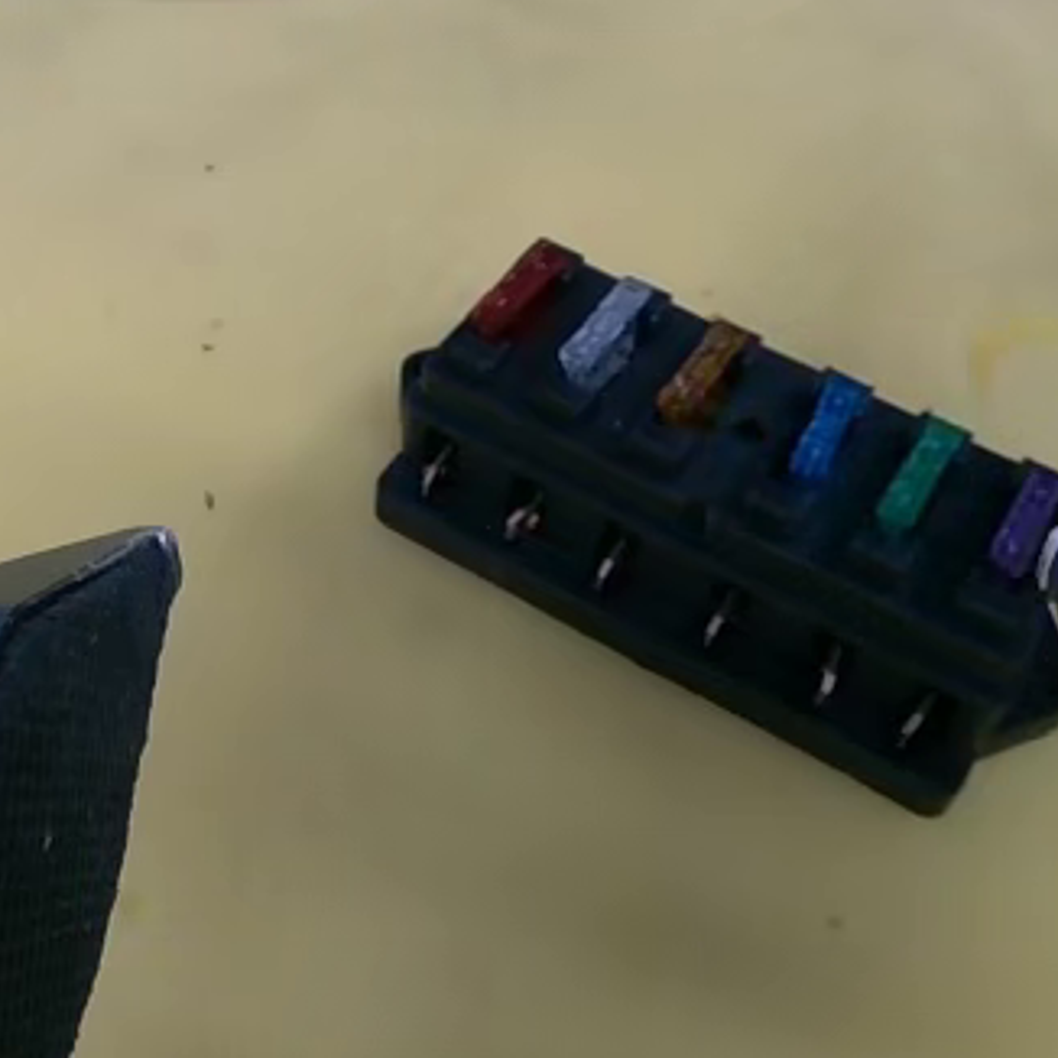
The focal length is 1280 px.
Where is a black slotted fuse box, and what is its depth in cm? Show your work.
Location: (735, 524)
Edge pixels: (662, 673), (826, 367)
Apparent size = sqrt((826 - 662)^2 + (673 - 367)^2) = 347 px
Real size: about 4.8 cm
Depth = focal length * real size / apparent size = 1280 * 4.8 / 347 = 17.7 cm
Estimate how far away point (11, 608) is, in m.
0.07
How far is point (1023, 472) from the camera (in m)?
0.17
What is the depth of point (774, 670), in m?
0.17
